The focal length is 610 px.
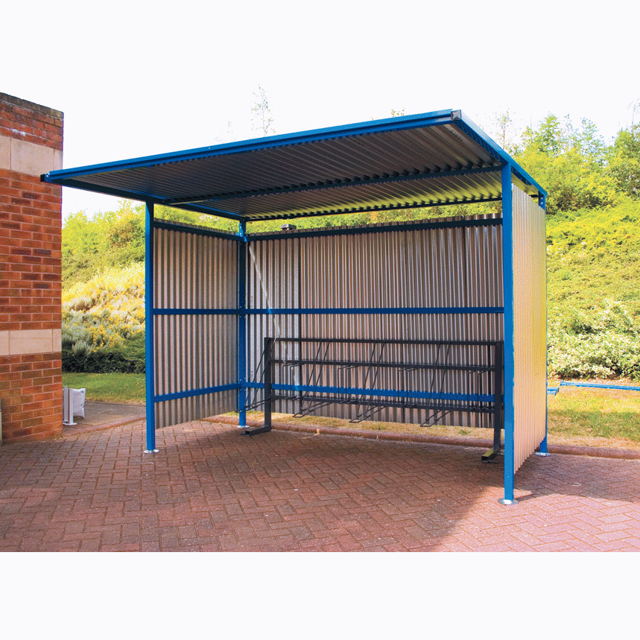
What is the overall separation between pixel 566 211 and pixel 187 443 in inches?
615

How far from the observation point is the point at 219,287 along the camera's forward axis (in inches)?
331

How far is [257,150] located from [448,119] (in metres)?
1.77

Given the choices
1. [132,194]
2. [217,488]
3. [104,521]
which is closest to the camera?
[104,521]

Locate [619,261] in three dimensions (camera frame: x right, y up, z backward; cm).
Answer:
(740, 144, -1493)

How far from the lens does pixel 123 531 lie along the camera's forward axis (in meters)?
4.61

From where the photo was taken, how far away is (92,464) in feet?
21.9

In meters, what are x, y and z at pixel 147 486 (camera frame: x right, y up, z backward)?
(-1.61, -1.56, -5.83)

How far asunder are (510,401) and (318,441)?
3.14 metres

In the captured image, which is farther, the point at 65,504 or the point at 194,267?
the point at 194,267

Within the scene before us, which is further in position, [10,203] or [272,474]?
[10,203]

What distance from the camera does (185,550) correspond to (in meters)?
4.22

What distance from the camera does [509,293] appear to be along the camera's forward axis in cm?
523

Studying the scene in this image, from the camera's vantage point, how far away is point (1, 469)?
6.44 meters

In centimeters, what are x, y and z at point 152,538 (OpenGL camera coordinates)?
(-120, -157, -447)

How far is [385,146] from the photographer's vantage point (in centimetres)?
516

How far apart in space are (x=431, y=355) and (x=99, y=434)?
14.9ft

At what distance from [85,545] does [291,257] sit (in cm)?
490

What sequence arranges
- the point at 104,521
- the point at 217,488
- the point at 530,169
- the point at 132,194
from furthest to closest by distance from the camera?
the point at 530,169, the point at 132,194, the point at 217,488, the point at 104,521

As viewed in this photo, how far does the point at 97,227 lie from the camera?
25.2 m

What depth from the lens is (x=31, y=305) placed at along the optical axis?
7.89m

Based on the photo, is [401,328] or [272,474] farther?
[401,328]

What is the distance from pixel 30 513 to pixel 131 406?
5604 mm
